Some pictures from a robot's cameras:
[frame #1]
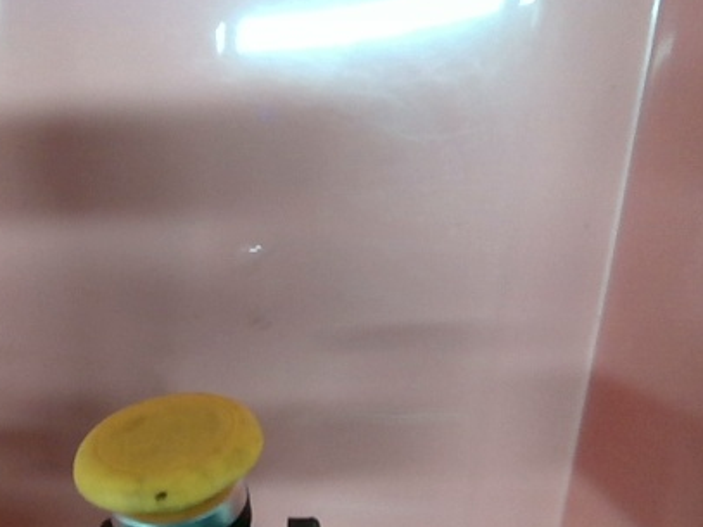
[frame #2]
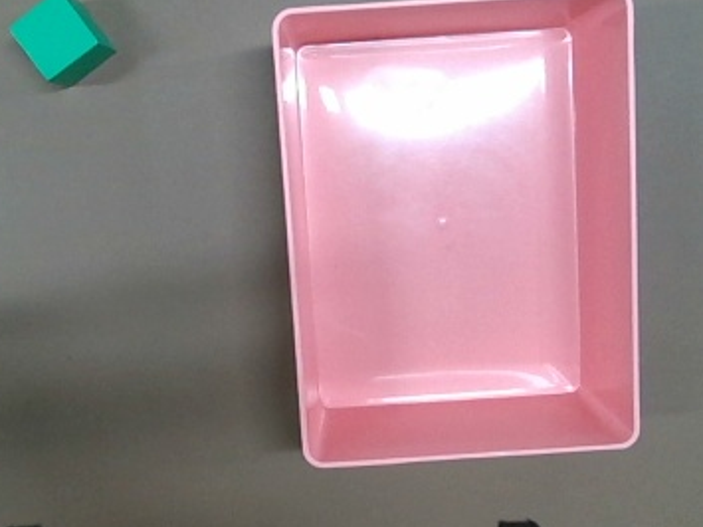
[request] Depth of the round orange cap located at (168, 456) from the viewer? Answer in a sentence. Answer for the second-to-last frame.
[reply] Along the camera's viewing axis, the round orange cap located at (168, 456) is 13.1 cm out.
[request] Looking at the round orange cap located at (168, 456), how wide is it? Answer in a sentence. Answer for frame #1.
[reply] The breadth of the round orange cap located at (168, 456) is about 3.8 cm.
